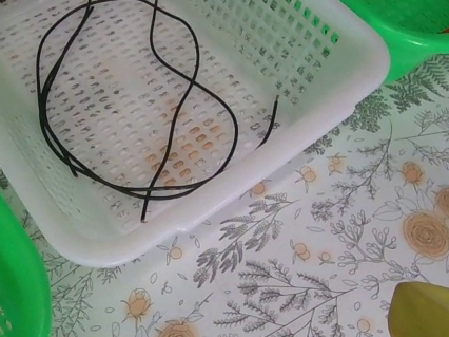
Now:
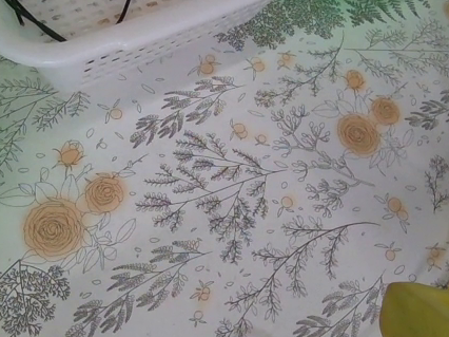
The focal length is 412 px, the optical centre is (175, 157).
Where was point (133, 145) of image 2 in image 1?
[197, 284]
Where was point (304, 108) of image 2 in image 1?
[363, 214]
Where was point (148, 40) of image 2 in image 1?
[204, 217]
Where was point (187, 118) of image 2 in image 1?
[246, 247]
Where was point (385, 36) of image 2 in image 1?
[436, 117]
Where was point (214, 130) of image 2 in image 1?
[275, 255]
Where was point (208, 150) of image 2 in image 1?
[272, 278]
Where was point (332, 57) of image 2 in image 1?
[384, 151]
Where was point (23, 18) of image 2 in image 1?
[76, 172]
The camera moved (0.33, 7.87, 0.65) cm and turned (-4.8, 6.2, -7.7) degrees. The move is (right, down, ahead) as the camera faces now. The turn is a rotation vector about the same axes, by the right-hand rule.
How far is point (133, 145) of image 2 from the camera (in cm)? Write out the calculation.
Match in image 1: (197, 284)
Lens distortion: small
With the camera's turn undone = (197, 284) rotated by (4.8, -6.2, 7.7) degrees = (138, 246)
Shift in y = 246 - 145 = 101 px
Pixels from centre = 246 - 157 = 89 px
Depth = (focal length × move down - pixels from centre × move ahead) / shift = (412 × 7.87 - 89 × 0.65) / 101 = (3242.44 - 57.85) / 101 = 3184.59 / 101 = 31.5 cm
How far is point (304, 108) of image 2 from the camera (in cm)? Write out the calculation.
Match in image 1: (363, 214)
Lens distortion: small
With the camera's turn undone = (363, 214) rotated by (4.8, -6.2, 7.7) degrees = (304, 198)
Shift in y = 198 - 108 = 90 px
Pixels from centre = 198 - 157 = 41 px
Depth = (focal length × move down - pixels from centre × move ahead) / shift = (412 × 7.87 - 41 × 0.65) / 90 = (3242.44 - 26.65) / 90 = 3215.79 / 90 = 35.7 cm
